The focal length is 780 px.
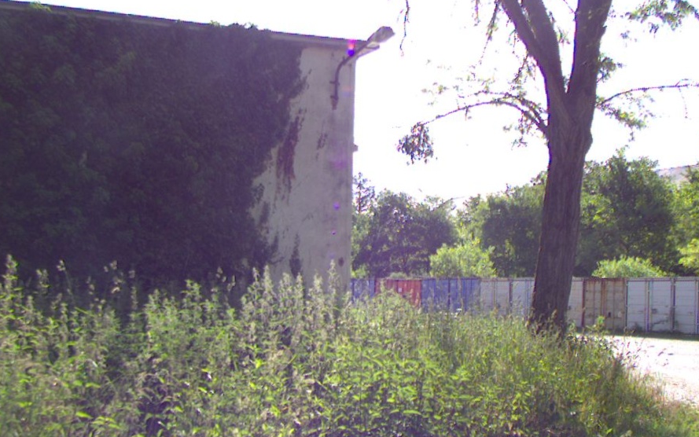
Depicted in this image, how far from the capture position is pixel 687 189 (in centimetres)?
5466

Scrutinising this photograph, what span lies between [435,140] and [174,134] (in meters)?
3.96

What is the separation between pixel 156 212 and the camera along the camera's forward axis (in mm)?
11984

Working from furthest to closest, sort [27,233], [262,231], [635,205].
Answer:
[635,205], [262,231], [27,233]

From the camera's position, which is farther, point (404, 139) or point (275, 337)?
point (404, 139)

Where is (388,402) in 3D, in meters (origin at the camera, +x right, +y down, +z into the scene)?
(0.28, 1.26, 5.48)

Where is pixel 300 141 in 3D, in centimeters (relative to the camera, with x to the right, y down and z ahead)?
(-85, -125, 1351)

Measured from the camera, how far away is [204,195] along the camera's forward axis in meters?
12.3

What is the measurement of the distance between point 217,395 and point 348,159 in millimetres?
9973

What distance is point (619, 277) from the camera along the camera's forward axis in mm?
37779

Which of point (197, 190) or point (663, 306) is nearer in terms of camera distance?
point (197, 190)

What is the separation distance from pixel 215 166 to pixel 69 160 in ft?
7.39

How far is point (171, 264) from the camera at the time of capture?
11851mm

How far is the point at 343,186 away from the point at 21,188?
5.49 meters

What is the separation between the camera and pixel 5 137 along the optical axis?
10.8 meters

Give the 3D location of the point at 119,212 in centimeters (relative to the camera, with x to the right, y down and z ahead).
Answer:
(-336, -8, 1137)

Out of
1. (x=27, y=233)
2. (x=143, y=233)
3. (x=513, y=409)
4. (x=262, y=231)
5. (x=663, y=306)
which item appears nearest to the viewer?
(x=513, y=409)

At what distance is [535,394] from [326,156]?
8218 mm

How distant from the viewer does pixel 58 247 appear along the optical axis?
10889 mm

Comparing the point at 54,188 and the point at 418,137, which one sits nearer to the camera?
the point at 54,188

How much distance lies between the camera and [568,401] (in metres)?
5.86

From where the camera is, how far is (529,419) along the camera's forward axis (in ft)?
19.7

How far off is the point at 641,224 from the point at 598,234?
3.02 m
